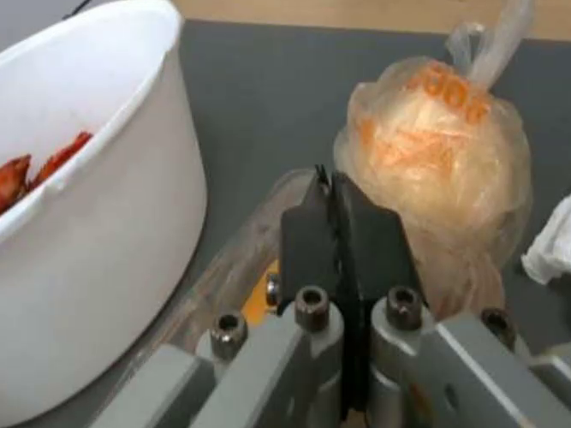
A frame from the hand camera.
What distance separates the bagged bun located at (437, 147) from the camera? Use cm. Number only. 18.0
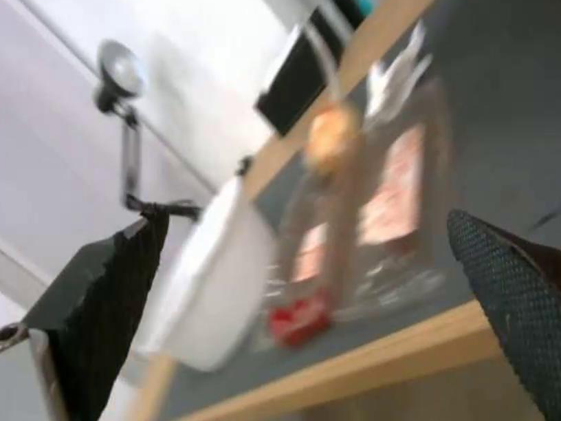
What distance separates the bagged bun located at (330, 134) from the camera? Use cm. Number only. 44.3
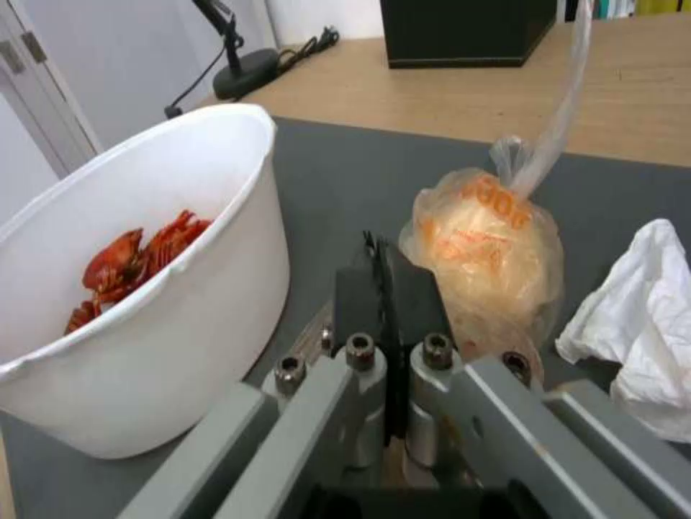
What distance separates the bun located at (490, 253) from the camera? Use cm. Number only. 18.6
